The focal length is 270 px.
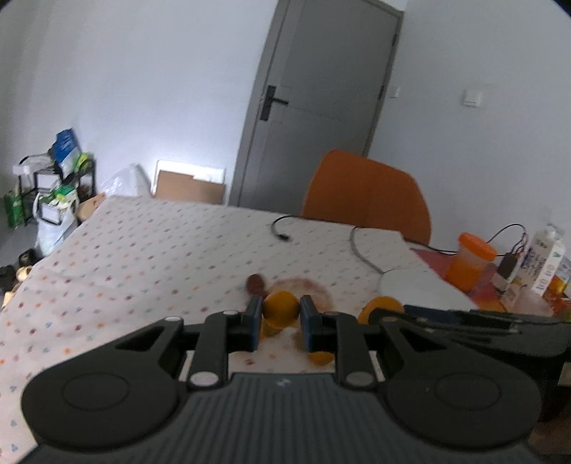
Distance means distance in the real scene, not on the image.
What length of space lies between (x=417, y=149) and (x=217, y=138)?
1209 mm

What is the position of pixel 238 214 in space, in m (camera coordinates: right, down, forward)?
(-0.091, -0.049, 0.536)

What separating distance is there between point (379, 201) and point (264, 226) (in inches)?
19.59

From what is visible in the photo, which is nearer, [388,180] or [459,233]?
[388,180]

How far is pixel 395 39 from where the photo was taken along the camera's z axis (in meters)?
1.385

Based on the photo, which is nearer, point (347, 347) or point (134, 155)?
point (347, 347)

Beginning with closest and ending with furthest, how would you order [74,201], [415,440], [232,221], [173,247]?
1. [415,440]
2. [173,247]
3. [232,221]
4. [74,201]

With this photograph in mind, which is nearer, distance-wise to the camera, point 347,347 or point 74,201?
point 347,347

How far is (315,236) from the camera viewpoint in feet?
1.735

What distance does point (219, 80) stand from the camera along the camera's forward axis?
1.409 m

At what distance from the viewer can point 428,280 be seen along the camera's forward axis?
0.407 metres

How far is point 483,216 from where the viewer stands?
0.850 metres

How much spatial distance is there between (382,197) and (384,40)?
1.430 m

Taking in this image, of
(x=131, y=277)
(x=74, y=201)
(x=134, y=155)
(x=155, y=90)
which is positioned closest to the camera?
(x=131, y=277)

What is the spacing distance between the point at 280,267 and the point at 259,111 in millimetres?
1412

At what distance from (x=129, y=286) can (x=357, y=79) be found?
1.823 m

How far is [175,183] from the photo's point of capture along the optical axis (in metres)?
1.571

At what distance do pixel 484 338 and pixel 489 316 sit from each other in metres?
0.074

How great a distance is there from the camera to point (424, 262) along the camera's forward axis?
57.2 cm

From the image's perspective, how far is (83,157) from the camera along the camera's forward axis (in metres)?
1.307

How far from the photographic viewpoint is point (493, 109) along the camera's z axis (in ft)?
2.493

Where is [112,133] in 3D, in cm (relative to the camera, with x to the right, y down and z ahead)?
(-112.9, -69.2, 139.5)

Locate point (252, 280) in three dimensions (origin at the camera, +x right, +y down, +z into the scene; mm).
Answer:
(-38, 52, 324)
